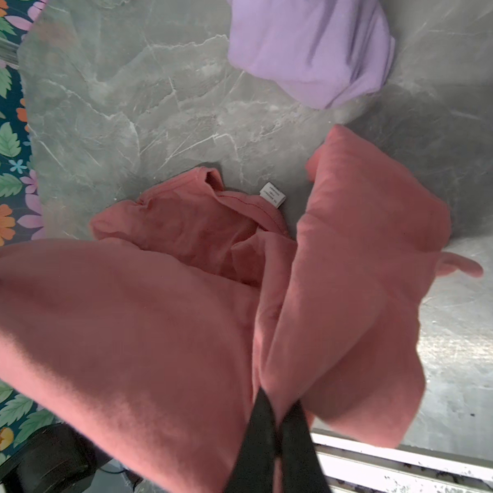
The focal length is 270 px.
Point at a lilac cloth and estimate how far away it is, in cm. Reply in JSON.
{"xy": [315, 45], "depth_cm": 19.4}
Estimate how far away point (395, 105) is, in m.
0.228
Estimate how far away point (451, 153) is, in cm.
21.0
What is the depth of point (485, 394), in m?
0.208
